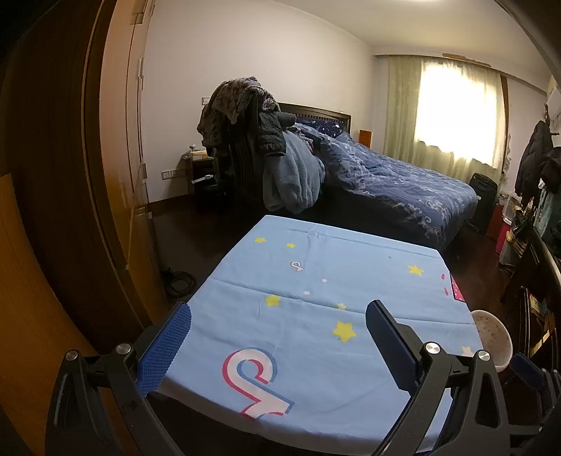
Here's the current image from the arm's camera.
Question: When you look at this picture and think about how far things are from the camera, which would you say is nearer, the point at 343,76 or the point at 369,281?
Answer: the point at 369,281

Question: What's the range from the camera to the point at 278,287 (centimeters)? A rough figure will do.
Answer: 39 centimetres

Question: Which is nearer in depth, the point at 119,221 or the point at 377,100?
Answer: the point at 119,221

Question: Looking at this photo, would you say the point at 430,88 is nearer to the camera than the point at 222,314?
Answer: no

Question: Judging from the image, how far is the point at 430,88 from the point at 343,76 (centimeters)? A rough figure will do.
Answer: 141 centimetres

